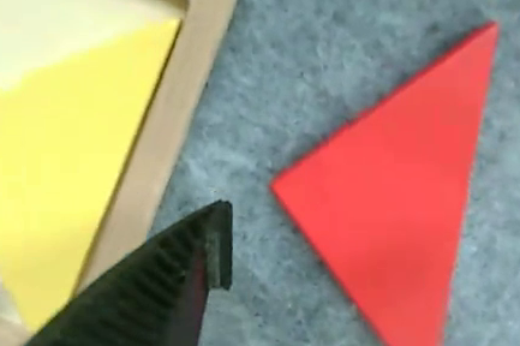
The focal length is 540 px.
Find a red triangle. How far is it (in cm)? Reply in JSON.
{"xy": [396, 176], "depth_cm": 13.5}
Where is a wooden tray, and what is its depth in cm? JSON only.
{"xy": [174, 97], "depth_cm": 13.4}
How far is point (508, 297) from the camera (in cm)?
15.0
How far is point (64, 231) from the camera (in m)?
0.138
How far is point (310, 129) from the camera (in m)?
0.143
